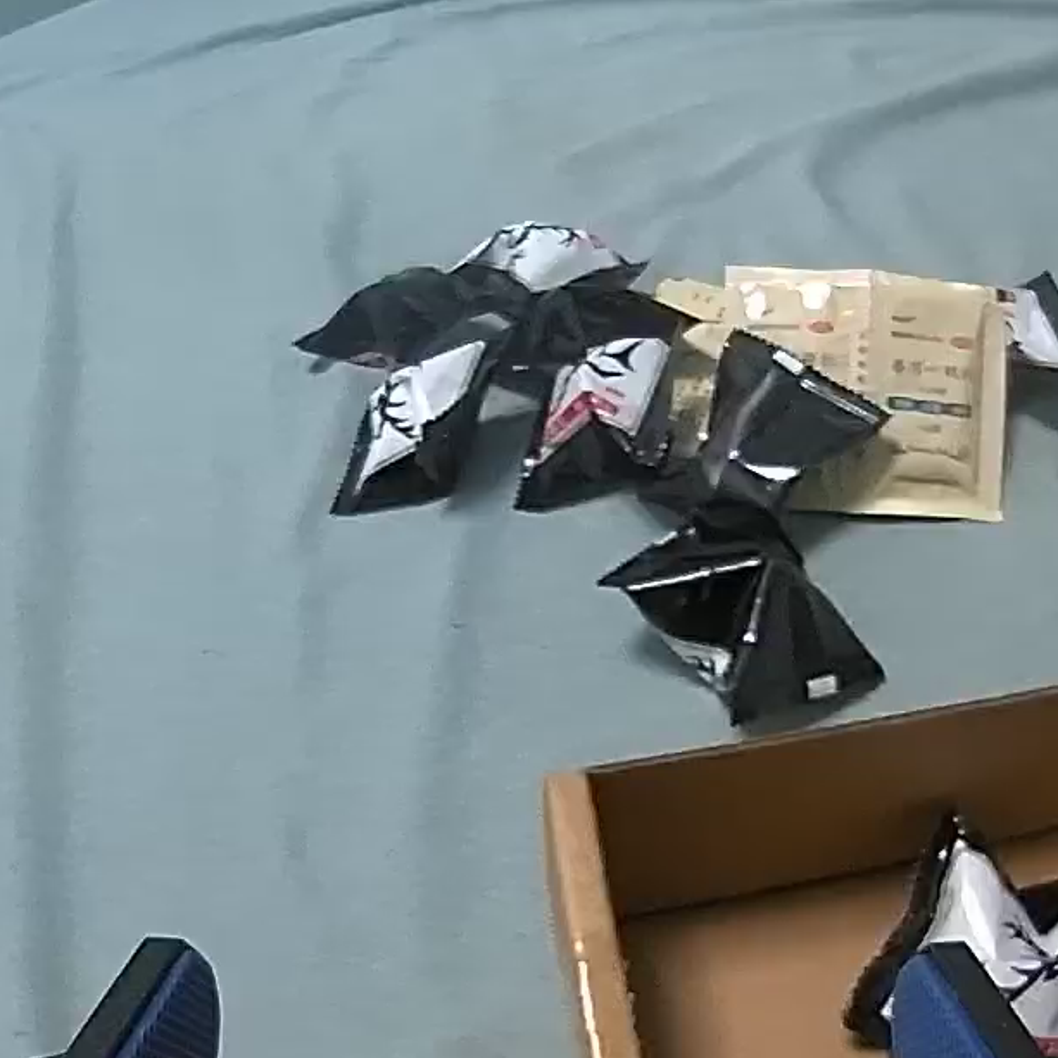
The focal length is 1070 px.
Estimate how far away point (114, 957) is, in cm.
25.0
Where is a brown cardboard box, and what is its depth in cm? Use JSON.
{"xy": [729, 887], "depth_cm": 23.7}
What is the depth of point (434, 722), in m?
0.285
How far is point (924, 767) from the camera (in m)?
0.212
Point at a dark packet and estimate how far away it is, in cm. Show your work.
Location: (729, 599)
Endpoints: (687, 667), (809, 579)
Apparent size = √((809 − 687)² + (667 − 579)²) = 150 px
Actual size ≈ 4.0 cm
Depth = focal length × actual size ÷ apparent size = 1070 × 4.0 ÷ 150 = 28.5 cm
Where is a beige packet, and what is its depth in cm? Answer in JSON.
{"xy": [912, 342], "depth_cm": 30.4}
